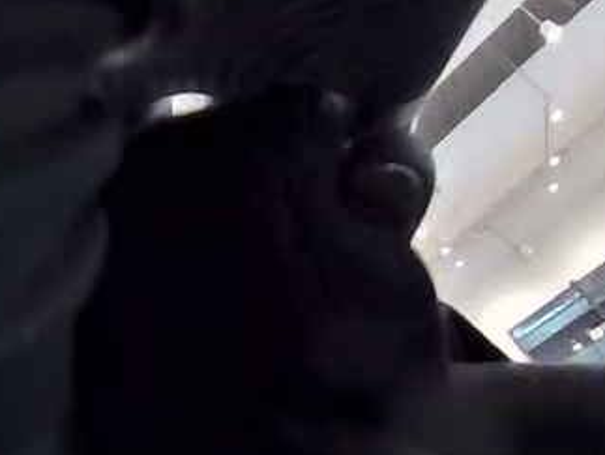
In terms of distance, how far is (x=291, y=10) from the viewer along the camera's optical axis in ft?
0.231

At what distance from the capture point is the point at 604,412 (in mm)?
89

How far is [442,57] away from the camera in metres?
0.085

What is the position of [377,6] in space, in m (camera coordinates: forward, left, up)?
(0.074, -0.008, 0.026)

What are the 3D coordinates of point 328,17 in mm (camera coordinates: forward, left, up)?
(72, -3, 24)

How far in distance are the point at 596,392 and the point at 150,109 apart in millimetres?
79

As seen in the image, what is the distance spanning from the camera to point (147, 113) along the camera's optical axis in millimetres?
70

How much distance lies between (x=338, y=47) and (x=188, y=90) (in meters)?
0.019

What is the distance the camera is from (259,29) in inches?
2.78

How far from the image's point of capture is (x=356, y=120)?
0.080m

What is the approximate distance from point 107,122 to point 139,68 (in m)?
0.011

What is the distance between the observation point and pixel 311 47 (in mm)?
74

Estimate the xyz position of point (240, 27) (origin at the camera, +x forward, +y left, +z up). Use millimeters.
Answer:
(70, 8, 23)

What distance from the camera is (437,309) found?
8.5 cm

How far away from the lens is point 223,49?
7.1 centimetres
